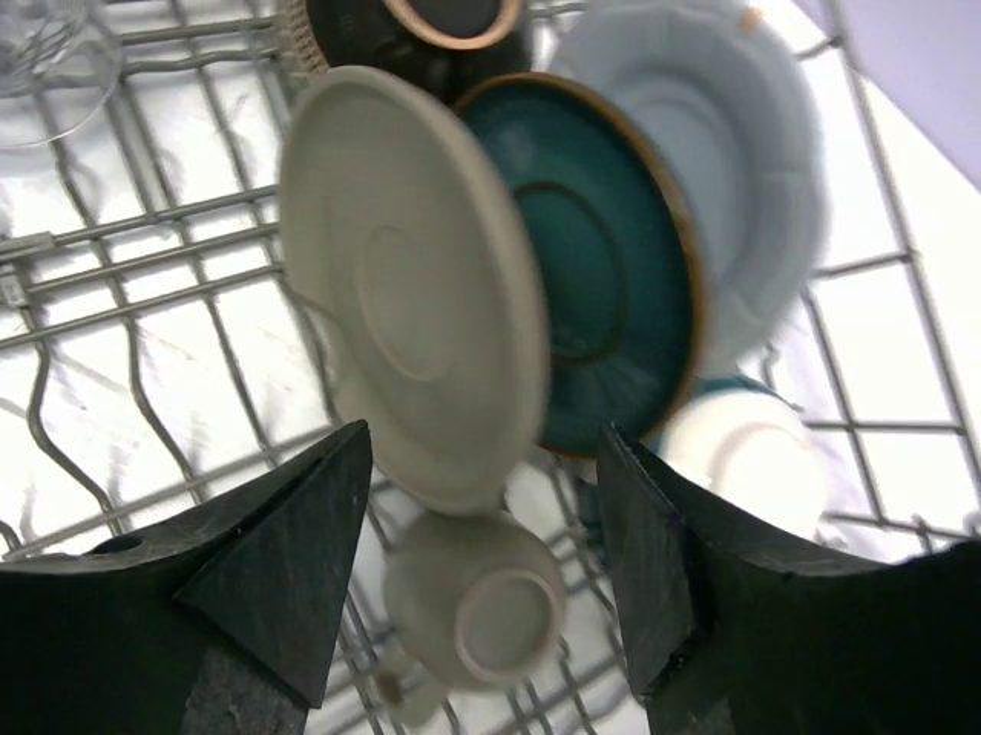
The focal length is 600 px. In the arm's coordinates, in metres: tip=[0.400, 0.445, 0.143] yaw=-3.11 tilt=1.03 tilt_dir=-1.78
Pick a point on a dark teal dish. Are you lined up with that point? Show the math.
Dark teal dish: pixel (593, 192)
Spot straight below the gripper: (419, 437)
Gap right in the image ~ 0.045 m
Gap up in the image ~ 0.079 m
Image right, in the arm's axes = (cos(yaw), sin(yaw)) = (cos(-3.11), sin(-3.11)) = (-1.000, -0.032)
Image up, in the arm's axes = (-sin(yaw), cos(yaw)) = (0.032, -1.000)
Move = gap right * image right + gap up * image up = 0.045 * (-1.000, -0.032) + 0.079 * (0.032, -1.000) = (-0.042, -0.080) m
New position = tip + move = (0.400, 0.445) + (-0.042, -0.080) = (0.358, 0.365) m
Distance to move = sqrt((-0.042)**2 + (-0.080)**2) = 0.090 m
Lined up (within 0.02 m)? 0.090 >= 0.02, so no
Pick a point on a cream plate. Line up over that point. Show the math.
Cream plate: pixel (406, 251)
Spot straight below the gripper: (419, 437)
Gap right in the image ~ -0.012 m
Gap up in the image ~ 0.057 m
Image right, in the arm's axes = (cos(yaw), sin(yaw)) = (cos(-3.11), sin(-3.11)) = (-1.000, -0.032)
Image up, in the arm's axes = (-sin(yaw), cos(yaw)) = (0.032, -1.000)
Move = gap right * image right + gap up * image up = -0.012 * (-1.000, -0.032) + 0.057 * (0.032, -1.000) = (0.014, -0.057) m
New position = tip + move = (0.400, 0.445) + (0.014, -0.057) = (0.414, 0.388) m
Distance to move = sqrt(0.014**2 + (-0.057)**2) = 0.059 m
Lined up already (within 0.02 m)? 0.059 >= 0.02, so no
